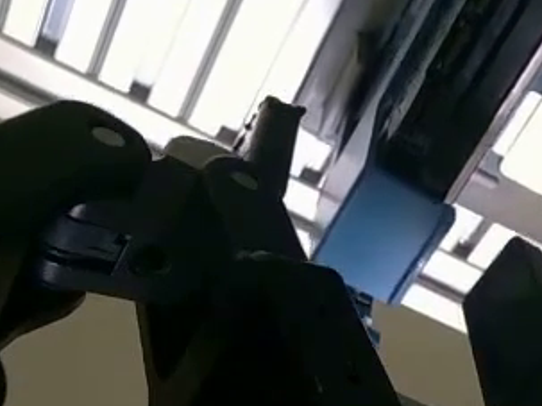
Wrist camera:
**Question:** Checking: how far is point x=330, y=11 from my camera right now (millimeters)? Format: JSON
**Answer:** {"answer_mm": 280}

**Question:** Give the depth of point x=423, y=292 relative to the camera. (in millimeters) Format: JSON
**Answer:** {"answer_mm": 337}

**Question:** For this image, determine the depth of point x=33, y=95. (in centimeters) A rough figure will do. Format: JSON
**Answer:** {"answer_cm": 33}

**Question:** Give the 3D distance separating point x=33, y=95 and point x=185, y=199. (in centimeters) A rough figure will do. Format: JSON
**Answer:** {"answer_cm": 24}

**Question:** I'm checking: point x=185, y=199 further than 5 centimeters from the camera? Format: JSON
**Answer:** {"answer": true}

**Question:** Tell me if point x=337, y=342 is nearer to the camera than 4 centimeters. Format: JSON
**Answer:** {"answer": false}

